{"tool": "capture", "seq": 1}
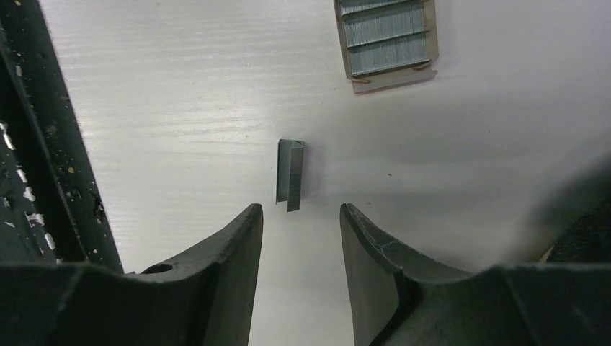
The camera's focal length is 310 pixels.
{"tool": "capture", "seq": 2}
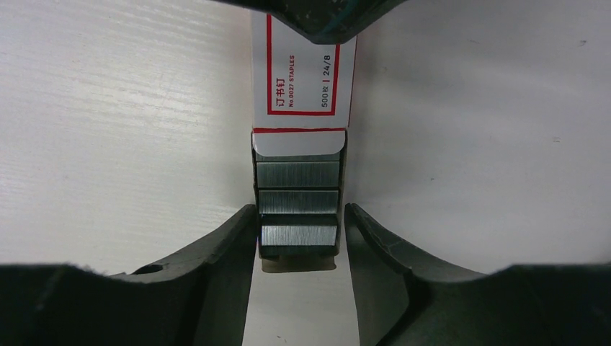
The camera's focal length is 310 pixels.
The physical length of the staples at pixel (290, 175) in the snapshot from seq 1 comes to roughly 4 cm.
